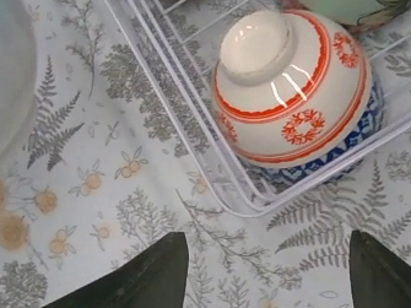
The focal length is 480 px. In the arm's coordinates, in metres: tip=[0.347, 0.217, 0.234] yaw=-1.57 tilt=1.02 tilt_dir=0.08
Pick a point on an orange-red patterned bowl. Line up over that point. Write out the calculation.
Orange-red patterned bowl: at (290, 96)
Spot straight below the gripper: (310, 246)
Offset right in the picture ≈ -0.006 m
Offset up in the picture ≈ 0.088 m
Picture right, in the arm's axes = (cos(yaw), sin(yaw)) = (cos(-1.57), sin(-1.57)) = (0.001, -1.000)
Picture up, in the arm's axes = (-sin(yaw), cos(yaw)) = (1.000, 0.001)
Move = offset right × picture right + offset up × picture up = -0.006 × (0.001, -1.000) + 0.088 × (1.000, 0.001) = (0.088, 0.006) m
Goal = tip + move = (0.347, 0.217) + (0.088, 0.006) = (0.435, 0.223) m
Distance to move = √(0.088² + 0.006²) = 0.088 m
Lined up before moving (within 0.02 m)? 0.088 ≥ 0.02, so no
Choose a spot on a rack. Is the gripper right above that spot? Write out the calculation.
Rack: at (187, 145)
Spot straight below the gripper: (310, 246)
Offset right in the picture ≈ -0.093 m
Offset up in the picture ≈ 0.076 m
Picture right, in the arm's axes = (cos(yaw), sin(yaw)) = (cos(-1.57), sin(-1.57)) = (0.001, -1.000)
Picture up, in the arm's axes = (-sin(yaw), cos(yaw)) = (1.000, 0.001)
Move = offset right × picture right + offset up × picture up = -0.093 × (0.001, -1.000) + 0.076 × (1.000, 0.001) = (0.076, 0.093) m
Goal = tip + move = (0.347, 0.217) + (0.076, 0.093) = (0.423, 0.310) m
Distance to move = √(0.076² + 0.093²) = 0.120 m
Lined up (within 0.02 m)? 0.120 ≥ 0.02, so no
